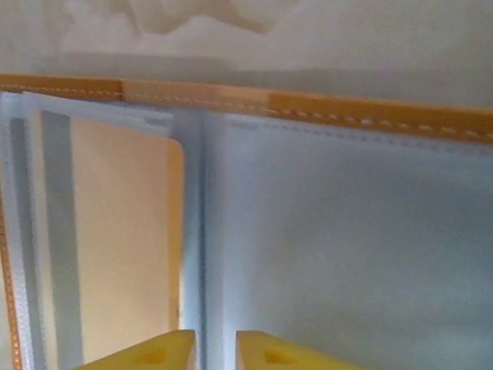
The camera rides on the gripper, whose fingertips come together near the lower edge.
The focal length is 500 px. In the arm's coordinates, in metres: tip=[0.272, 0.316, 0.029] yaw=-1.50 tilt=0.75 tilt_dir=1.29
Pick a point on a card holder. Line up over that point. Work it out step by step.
Card holder: at (413, 253)
Where the gripper would land: (259, 327)
Offset right in the picture ≈ 0.029 m
Offset up in the picture ≈ 0.023 m
Picture right, in the arm's axes = (cos(yaw), sin(yaw)) = (cos(-1.50), sin(-1.50)) = (0.071, -0.997)
Picture up, in the arm's axes = (-sin(yaw), cos(yaw)) = (0.997, 0.071)
Move = offset right × picture right + offset up × picture up = 0.029 × (0.071, -0.997) + 0.023 × (0.997, 0.071) = (0.025, -0.027) m
Goal = tip + move = (0.272, 0.316) + (0.025, -0.027) = (0.297, 0.289) m
Length of the move = √(0.025² + (-0.027)²) = 0.037 m
Lined up already (within 0.02 m)? 0.037 ≥ 0.02, so no
